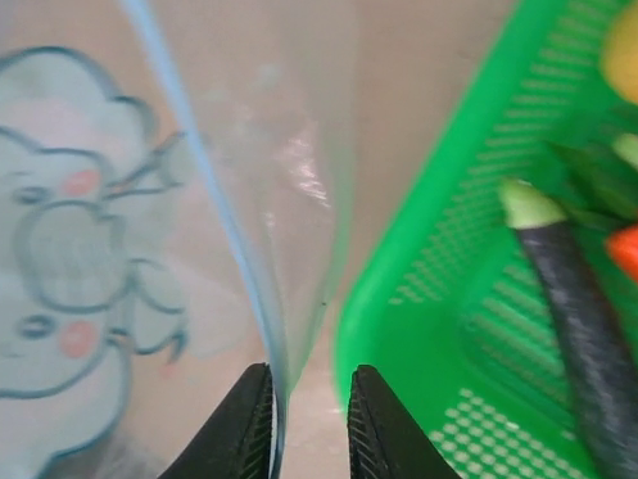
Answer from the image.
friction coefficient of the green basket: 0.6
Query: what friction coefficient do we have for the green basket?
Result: The green basket's friction coefficient is 0.6.
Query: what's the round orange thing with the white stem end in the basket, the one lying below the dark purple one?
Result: Nothing round and orange lies below the dark purple item; the one with the pale end is long and dark, like an eggplant.
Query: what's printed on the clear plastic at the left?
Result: It has a blue-outlined cartoon animal face with pink cheeks.
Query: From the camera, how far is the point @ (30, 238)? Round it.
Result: 0.44 m
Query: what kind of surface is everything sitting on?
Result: a plain beige tabletop
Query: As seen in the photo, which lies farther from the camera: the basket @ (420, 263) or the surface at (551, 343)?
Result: the surface at (551, 343)
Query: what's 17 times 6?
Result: 17 times 6 is 102.
